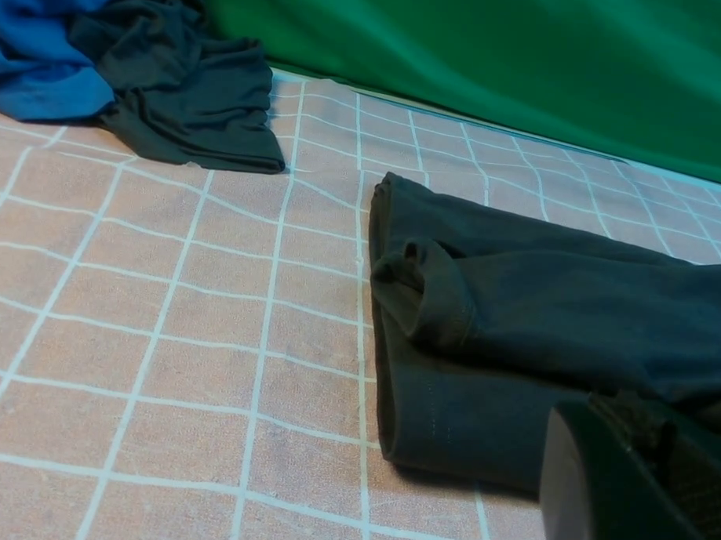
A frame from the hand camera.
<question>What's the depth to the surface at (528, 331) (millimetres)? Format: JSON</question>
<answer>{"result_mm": 311}</answer>
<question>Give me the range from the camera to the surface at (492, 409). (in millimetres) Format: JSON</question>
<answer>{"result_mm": 288}</answer>
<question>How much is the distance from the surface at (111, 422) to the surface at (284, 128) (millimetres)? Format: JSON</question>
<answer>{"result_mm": 307}</answer>
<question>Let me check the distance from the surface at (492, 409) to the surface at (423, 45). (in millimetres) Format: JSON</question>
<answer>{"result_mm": 419}</answer>
